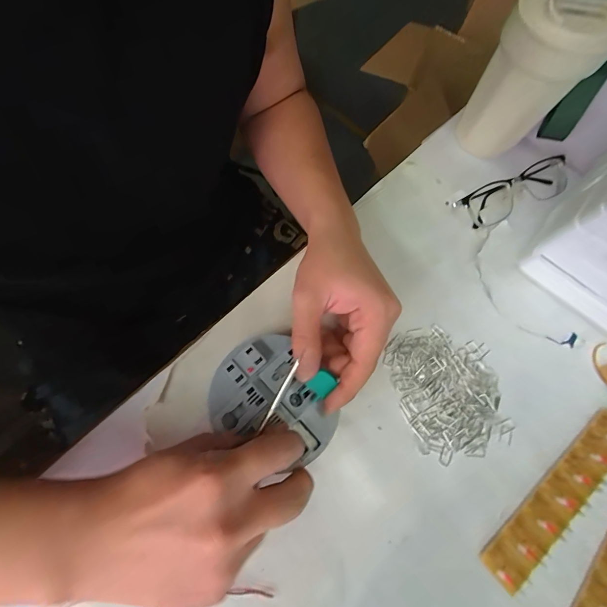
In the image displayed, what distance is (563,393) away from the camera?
313 millimetres

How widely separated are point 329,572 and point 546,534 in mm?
162

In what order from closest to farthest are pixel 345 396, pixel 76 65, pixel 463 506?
pixel 345 396
pixel 463 506
pixel 76 65

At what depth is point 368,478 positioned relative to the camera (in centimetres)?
27.9

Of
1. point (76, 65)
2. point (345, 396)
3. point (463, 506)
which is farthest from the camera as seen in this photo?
point (76, 65)

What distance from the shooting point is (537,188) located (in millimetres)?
384

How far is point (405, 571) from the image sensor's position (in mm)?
260

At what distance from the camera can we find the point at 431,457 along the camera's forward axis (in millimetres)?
286

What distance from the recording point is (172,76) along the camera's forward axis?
312 millimetres

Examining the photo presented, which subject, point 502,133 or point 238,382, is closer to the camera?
point 238,382

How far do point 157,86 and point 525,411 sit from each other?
45.8 centimetres

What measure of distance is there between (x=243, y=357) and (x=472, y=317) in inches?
8.37

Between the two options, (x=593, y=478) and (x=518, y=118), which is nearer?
(x=593, y=478)

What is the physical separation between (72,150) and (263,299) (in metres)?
0.272

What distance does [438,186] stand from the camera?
384 mm

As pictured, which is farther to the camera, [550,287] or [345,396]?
[550,287]

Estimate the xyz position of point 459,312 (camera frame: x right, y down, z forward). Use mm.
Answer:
(143, 7, 321)

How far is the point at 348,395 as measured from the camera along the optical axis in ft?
0.818

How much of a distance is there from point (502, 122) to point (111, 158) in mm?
419

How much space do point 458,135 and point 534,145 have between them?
0.314 ft

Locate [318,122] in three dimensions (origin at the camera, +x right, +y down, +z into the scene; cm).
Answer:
(1.5, -19.6, 35.4)

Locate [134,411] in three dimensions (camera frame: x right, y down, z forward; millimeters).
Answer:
(-135, 84, 271)

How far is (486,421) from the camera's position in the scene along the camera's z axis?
0.976 feet
